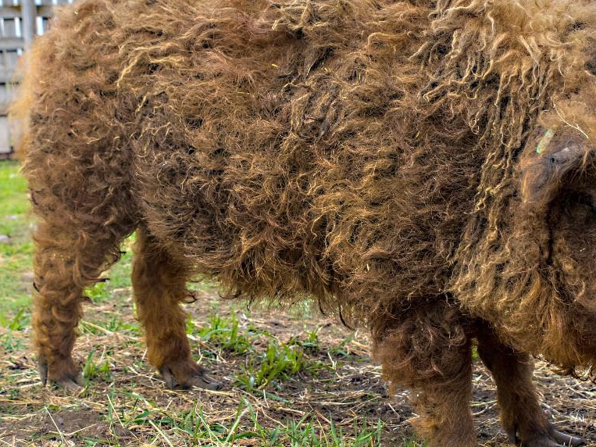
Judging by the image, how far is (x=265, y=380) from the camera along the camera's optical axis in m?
4.60

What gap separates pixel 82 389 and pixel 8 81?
850 centimetres

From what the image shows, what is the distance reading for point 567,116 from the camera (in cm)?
293

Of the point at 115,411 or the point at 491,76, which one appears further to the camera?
the point at 115,411

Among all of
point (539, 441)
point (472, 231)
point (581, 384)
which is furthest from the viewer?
point (581, 384)

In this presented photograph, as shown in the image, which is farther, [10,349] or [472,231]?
[10,349]

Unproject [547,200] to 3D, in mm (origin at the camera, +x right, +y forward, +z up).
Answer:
(779, 2867, 72)

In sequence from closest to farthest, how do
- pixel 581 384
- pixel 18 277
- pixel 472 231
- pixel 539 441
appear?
1. pixel 472 231
2. pixel 539 441
3. pixel 581 384
4. pixel 18 277

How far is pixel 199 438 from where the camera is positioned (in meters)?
3.74

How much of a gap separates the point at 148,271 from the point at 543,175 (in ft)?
8.04

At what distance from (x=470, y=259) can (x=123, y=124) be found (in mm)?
1762

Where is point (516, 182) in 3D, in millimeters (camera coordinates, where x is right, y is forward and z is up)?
(720, 3019, 135)

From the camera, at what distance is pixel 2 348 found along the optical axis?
517cm

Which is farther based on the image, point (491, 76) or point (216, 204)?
point (216, 204)

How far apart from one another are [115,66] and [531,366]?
225 centimetres

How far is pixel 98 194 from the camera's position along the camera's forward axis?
4.29 m

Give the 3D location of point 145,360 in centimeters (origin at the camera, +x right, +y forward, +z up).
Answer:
(-83, 500, -75)

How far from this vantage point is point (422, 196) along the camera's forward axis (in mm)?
3177

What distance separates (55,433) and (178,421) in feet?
1.74

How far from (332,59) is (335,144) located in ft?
1.14

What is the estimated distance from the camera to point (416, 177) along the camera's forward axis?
3190mm

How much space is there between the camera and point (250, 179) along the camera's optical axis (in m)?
3.63

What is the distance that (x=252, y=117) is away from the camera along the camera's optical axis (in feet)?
12.0
